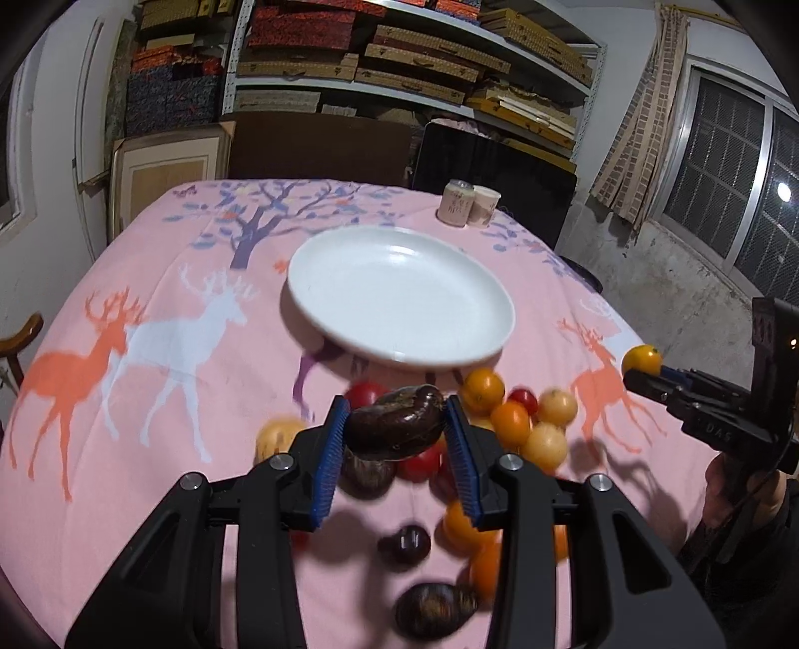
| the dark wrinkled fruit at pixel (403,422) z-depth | 10 cm |
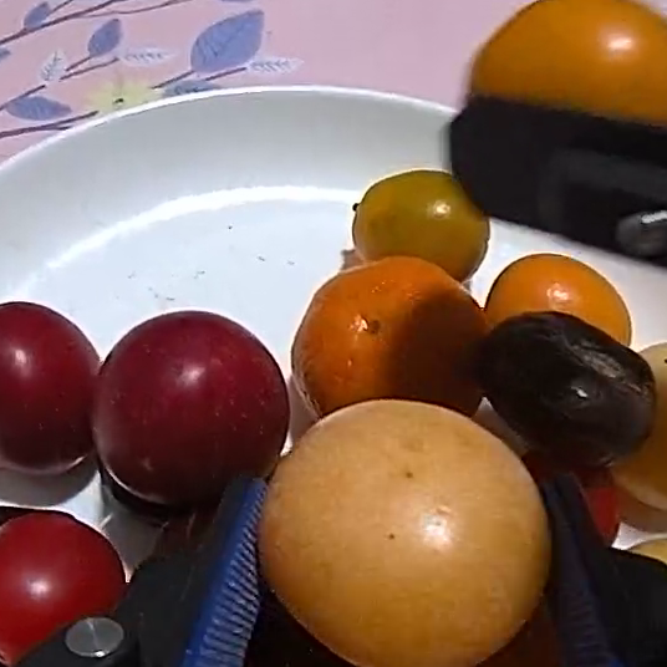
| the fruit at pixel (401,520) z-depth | 10 cm |
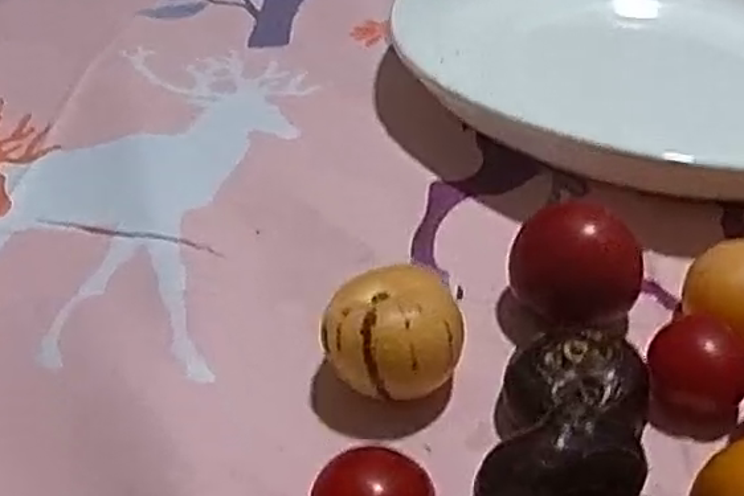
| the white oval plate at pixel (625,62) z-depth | 38 cm |
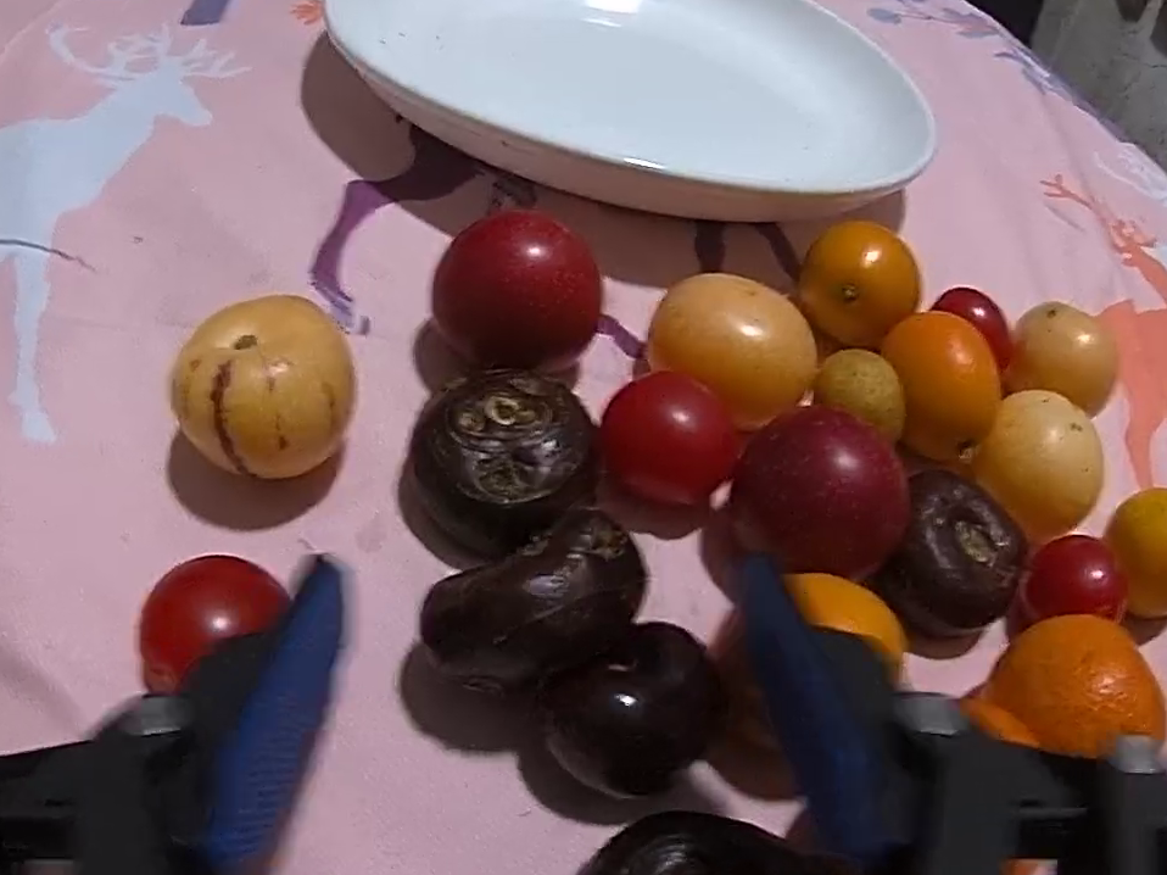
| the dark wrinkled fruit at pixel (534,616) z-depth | 11 cm |
